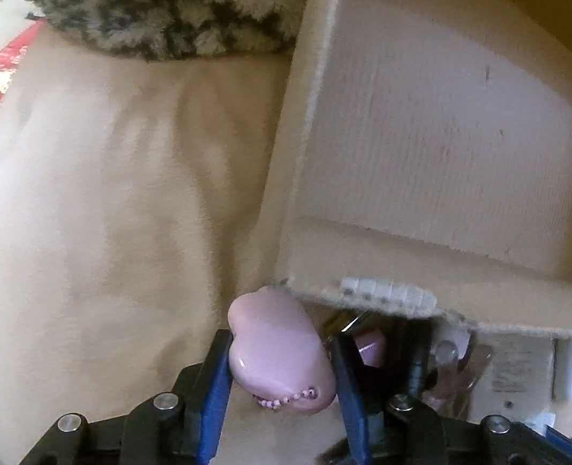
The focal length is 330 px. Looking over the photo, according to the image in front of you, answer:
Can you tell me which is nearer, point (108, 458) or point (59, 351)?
point (108, 458)

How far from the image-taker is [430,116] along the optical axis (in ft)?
0.424

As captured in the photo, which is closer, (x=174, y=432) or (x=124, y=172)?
(x=174, y=432)

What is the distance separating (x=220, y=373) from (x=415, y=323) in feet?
0.262

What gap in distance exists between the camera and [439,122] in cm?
13.0

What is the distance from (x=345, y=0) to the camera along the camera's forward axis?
11.7cm

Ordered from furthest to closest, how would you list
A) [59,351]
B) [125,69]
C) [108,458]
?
1. [125,69]
2. [59,351]
3. [108,458]

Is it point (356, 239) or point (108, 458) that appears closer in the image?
point (108, 458)

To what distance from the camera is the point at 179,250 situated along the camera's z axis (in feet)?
0.394

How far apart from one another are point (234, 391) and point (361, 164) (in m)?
0.103

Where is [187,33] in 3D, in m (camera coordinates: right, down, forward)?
(-0.045, -0.092, 0.128)

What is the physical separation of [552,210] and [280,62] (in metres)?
0.165

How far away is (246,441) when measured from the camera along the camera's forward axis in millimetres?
111

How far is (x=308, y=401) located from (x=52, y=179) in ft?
0.448

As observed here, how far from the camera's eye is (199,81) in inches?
5.24

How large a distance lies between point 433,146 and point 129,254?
0.134 meters

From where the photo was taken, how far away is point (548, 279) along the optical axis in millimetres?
144

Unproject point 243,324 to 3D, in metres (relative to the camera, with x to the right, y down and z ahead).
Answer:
(-0.014, 0.031, 0.107)

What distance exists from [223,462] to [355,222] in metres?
0.113

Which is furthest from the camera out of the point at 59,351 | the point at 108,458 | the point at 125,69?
the point at 125,69

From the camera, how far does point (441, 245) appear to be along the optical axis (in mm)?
137

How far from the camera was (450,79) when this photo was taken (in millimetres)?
127

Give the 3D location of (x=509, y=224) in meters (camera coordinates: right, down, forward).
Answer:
(0.113, -0.006, 0.139)
